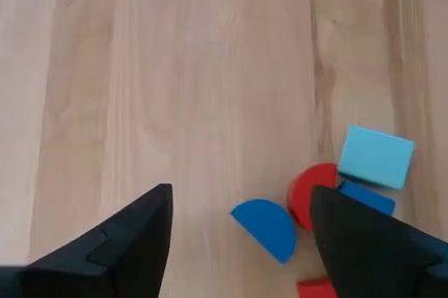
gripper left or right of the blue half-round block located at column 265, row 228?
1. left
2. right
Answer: 1
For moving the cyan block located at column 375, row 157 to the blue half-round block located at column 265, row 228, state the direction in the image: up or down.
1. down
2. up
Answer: 1
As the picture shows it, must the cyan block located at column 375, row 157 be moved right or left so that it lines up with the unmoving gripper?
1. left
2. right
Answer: 1
